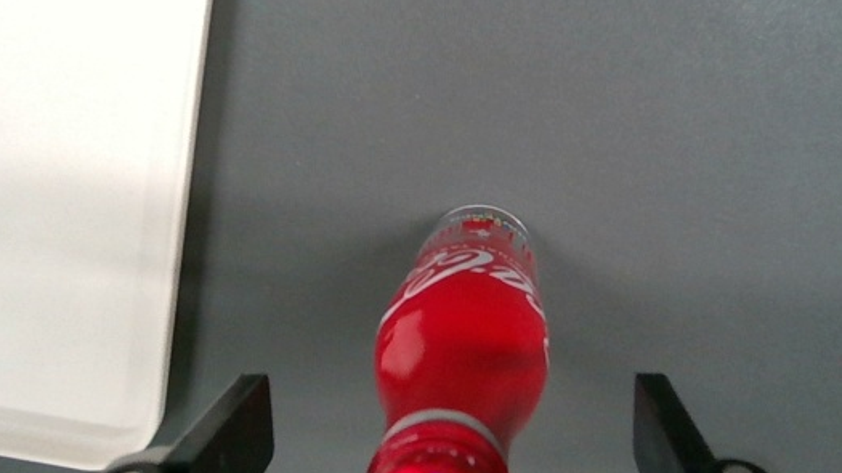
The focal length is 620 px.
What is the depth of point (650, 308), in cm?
29.5
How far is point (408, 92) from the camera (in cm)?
28.3
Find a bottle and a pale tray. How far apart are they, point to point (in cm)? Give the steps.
Bottle: pixel (464, 367), depth ~ 15.4 cm
Pale tray: pixel (61, 157), depth ~ 28.6 cm
Offset across the image ~ 20.1 cm
Depth offset = 28.6 - 15.4 = 13.2 cm
Distance = sqrt(offset across the image**2 + depth offset**2) = sqrt(20.1**2 + 13.2**2) = 24.0 cm
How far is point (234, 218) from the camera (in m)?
0.29
